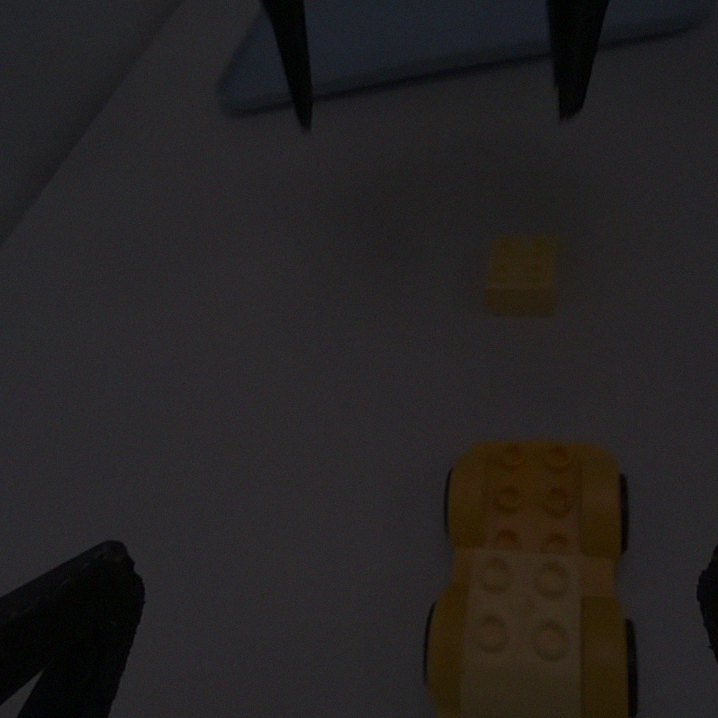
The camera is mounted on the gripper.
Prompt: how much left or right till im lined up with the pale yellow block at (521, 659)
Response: 0.028 meters to the right.

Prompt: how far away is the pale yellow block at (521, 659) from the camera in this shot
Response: Approximately 0.155 meters.

